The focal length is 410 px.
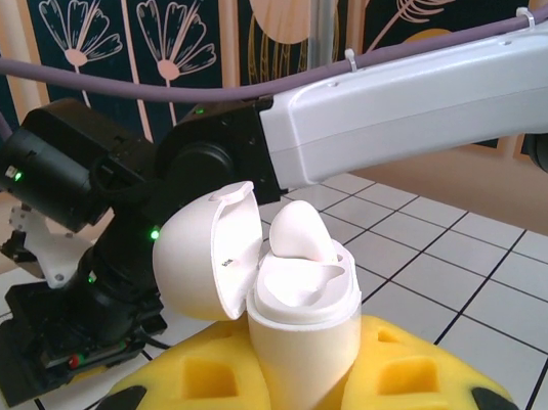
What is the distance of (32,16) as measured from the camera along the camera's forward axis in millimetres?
519

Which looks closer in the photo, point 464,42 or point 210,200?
point 210,200

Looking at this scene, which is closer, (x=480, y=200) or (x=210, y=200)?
(x=210, y=200)

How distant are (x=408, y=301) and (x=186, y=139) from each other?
1.315 feet

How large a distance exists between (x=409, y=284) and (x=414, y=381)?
19.97 inches

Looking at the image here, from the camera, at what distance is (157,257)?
7.5 centimetres

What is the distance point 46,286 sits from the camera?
0.292 m

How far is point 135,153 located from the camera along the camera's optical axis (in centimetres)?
25.5

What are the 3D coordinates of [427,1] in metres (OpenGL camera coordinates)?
(0.290, 0.385, -0.740)

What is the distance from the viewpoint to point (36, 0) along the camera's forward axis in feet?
1.698

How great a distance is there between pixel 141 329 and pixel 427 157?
2.278 feet

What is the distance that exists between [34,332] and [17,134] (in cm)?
12.4

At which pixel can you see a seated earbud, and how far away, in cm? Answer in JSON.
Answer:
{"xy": [302, 236], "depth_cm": 8.2}

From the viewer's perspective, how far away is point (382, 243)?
2.111 ft

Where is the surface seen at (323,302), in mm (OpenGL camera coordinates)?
(8, -16, -68)

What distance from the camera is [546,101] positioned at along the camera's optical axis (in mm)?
205

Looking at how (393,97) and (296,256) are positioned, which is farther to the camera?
(393,97)

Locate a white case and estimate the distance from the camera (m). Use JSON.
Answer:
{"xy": [302, 352], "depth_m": 0.066}

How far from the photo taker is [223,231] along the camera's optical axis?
0.079m
